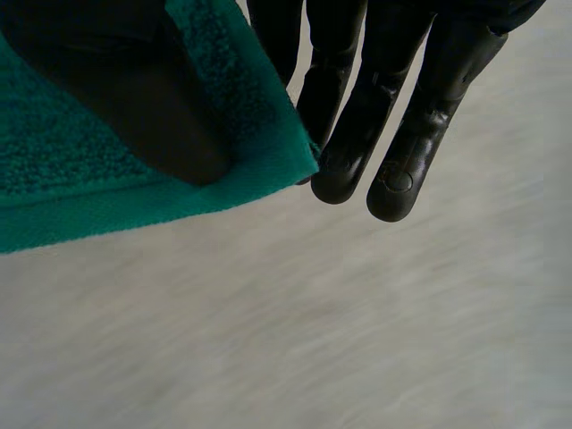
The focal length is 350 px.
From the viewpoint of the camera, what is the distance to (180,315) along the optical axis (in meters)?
0.54

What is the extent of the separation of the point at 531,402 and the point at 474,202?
1.540 ft

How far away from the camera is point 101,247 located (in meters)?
0.50

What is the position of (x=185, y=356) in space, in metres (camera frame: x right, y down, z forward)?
(-0.153, 0.226, 0.549)

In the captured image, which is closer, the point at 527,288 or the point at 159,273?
the point at 159,273

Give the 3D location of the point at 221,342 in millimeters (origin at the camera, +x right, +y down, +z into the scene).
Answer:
(-99, 210, 562)

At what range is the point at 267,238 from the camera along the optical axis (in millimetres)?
568

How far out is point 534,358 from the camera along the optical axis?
0.74 meters

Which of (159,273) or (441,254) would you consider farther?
(441,254)

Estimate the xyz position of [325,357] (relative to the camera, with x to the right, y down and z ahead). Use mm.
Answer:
(75, 254, 614)

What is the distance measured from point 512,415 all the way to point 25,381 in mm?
909

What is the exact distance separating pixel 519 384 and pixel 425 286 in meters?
0.34

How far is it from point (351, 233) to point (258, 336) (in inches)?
9.12

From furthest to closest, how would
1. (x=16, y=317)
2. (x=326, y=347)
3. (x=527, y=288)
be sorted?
(x=527, y=288), (x=326, y=347), (x=16, y=317)

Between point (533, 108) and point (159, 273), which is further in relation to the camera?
point (533, 108)

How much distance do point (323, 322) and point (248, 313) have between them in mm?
133

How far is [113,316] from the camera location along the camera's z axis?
0.52 m

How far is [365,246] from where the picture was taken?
616mm

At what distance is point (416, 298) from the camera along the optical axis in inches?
25.64

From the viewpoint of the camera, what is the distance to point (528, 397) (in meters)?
0.75

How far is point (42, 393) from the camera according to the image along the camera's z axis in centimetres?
49.9

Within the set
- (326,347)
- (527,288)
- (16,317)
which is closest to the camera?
(16,317)

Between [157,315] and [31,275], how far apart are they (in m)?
0.18
